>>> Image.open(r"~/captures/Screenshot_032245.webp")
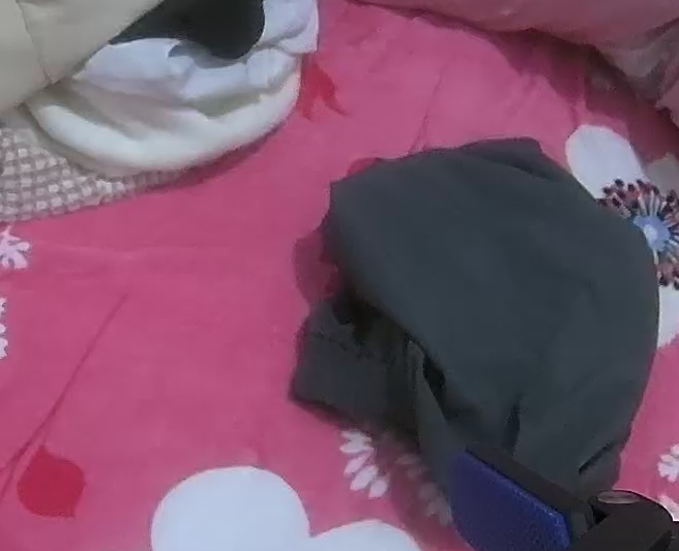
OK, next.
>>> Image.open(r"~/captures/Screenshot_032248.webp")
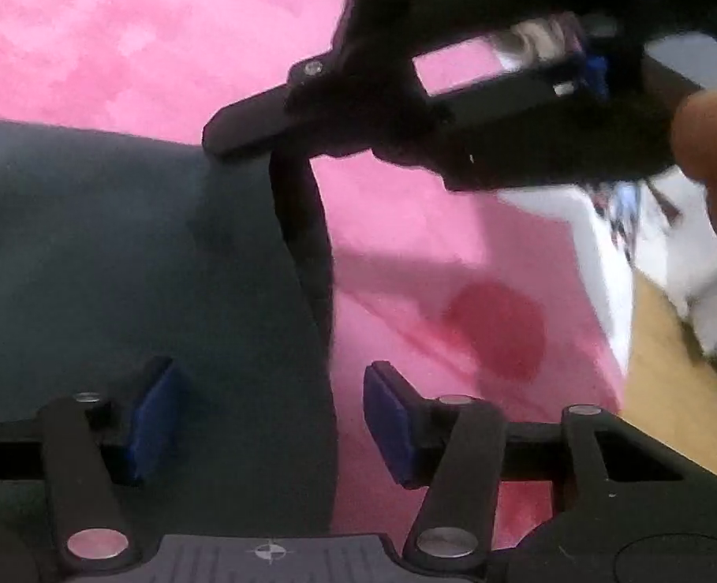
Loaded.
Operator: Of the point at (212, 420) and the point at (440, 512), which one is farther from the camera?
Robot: The point at (212, 420)
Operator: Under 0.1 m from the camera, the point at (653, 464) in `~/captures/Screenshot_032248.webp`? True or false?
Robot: True
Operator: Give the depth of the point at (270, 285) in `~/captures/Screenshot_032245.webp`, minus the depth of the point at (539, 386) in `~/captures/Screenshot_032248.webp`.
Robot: 0.403 m
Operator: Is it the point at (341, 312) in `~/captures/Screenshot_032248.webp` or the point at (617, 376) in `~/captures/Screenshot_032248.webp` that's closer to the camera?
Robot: The point at (341, 312) in `~/captures/Screenshot_032248.webp`
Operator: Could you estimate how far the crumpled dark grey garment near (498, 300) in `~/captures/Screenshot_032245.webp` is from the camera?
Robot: ~0.574 m
